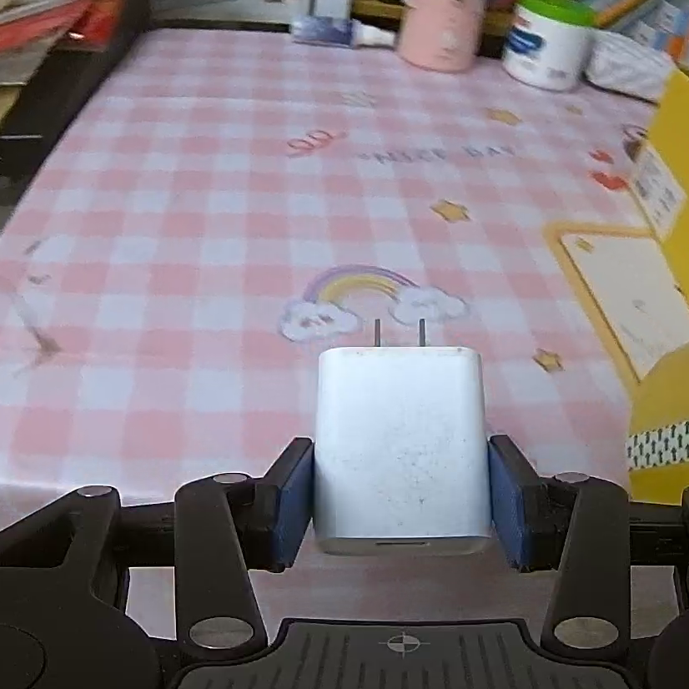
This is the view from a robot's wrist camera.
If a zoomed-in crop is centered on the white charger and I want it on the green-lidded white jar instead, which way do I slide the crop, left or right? right
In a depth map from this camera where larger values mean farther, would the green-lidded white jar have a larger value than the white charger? yes
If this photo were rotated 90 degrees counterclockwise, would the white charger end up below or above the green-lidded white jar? below
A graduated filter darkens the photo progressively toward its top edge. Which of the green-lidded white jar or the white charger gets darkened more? the green-lidded white jar
